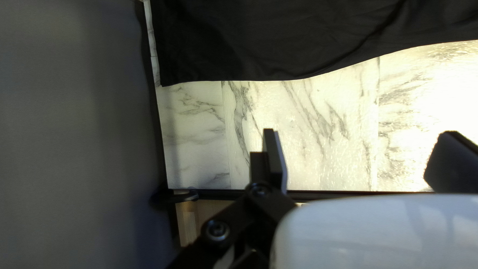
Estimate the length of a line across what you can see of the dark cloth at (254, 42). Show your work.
Physical span ≈ 53.7 cm
Edge pixels: (156, 42), (438, 42)
Span in pixels = 438 - 156 = 282 px
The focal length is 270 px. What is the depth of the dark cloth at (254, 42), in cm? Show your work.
Depth = focal length · physical span / span in pixels = 270 · 53.7 / 282 = 51.4 cm
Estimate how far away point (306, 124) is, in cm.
54.7
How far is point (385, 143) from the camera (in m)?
0.520
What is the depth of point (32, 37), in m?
0.372
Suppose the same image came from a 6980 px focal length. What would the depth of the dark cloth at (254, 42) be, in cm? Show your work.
Depth = focal length · physical span / span in pixels = 6980 · 53.7 / 282 = 1329.2 cm
